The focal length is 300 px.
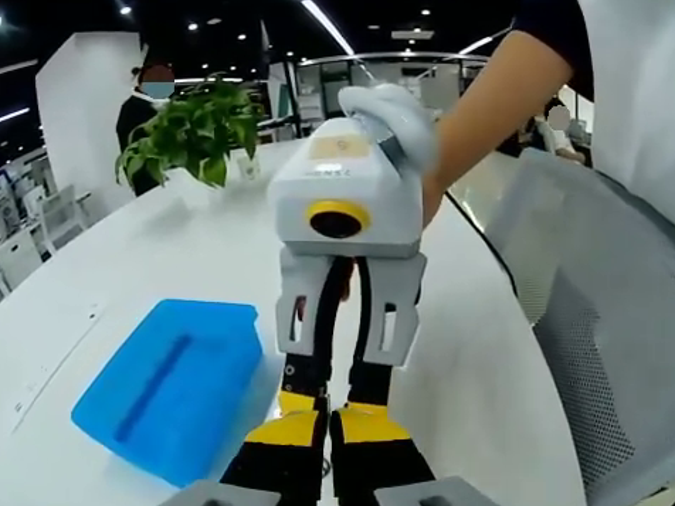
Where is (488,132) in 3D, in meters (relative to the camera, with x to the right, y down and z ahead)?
(0.117, -0.095, 0.199)

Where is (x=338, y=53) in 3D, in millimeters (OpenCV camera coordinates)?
(56, -3867, 4843)

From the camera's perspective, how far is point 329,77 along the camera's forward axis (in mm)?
5084

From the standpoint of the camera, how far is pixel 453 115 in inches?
8.01

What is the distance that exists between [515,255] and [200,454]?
0.448 metres

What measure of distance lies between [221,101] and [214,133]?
0.109m

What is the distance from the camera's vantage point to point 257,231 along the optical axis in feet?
1.760

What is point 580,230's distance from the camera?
27.0 cm

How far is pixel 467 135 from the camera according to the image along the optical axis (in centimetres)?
20.0

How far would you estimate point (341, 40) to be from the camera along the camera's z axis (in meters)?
4.491

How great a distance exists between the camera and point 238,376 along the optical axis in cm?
22.3

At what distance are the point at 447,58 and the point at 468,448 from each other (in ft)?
21.555

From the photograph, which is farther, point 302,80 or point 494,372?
point 302,80

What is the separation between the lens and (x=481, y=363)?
230 mm

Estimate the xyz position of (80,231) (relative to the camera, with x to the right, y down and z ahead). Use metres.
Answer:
(-2.320, -0.251, 1.967)

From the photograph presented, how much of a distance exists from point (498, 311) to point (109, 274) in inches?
25.51

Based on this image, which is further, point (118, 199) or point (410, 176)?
point (118, 199)

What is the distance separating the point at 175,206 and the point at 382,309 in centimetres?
85.6

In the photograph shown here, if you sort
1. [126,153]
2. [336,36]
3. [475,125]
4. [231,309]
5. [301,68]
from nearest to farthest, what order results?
[475,125]
[231,309]
[126,153]
[336,36]
[301,68]

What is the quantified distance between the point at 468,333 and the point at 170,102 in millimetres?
824

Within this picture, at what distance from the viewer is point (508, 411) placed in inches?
7.17

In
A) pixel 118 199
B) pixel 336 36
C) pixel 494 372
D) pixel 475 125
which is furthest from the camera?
pixel 336 36

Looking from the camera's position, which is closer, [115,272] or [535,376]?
[535,376]
